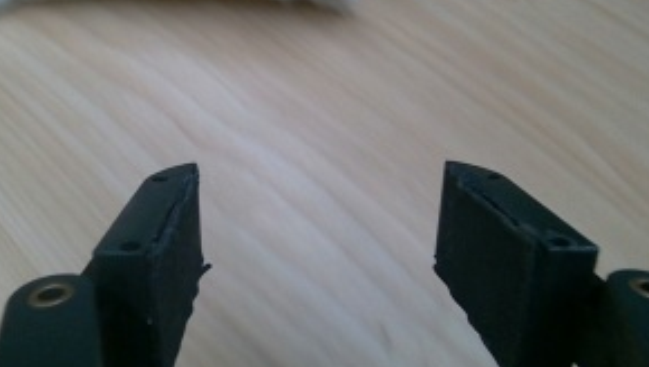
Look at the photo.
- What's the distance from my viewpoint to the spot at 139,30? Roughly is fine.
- 205 mm
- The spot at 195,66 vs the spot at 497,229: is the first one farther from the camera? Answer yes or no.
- Yes
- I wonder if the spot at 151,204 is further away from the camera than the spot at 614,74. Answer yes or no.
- No
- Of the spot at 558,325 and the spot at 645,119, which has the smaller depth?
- The spot at 558,325
